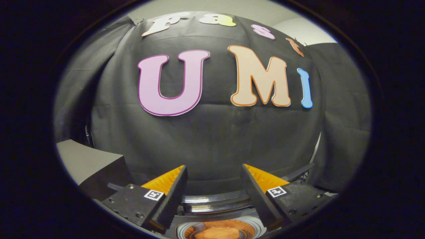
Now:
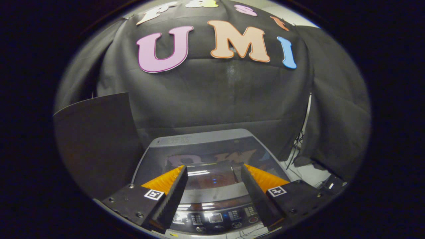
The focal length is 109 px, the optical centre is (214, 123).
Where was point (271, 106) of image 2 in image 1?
[286, 155]
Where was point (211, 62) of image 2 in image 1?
[228, 109]
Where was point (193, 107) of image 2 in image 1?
[203, 163]
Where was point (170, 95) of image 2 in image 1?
[176, 147]
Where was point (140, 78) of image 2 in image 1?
[140, 118]
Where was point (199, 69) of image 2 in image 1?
[214, 118]
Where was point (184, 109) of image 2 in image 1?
[192, 164]
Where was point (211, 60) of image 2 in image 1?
[229, 107]
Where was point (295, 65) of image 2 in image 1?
[311, 104]
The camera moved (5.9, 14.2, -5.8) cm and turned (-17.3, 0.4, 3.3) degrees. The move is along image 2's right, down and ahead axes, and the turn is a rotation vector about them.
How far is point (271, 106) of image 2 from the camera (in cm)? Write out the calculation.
Same point in image 1: (286, 155)
Lens distortion: too large to triangulate
Depth: about 58.2 cm
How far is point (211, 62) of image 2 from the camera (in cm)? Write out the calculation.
Same point in image 1: (228, 109)
Lens distortion: too large to triangulate
Depth: about 41.7 cm
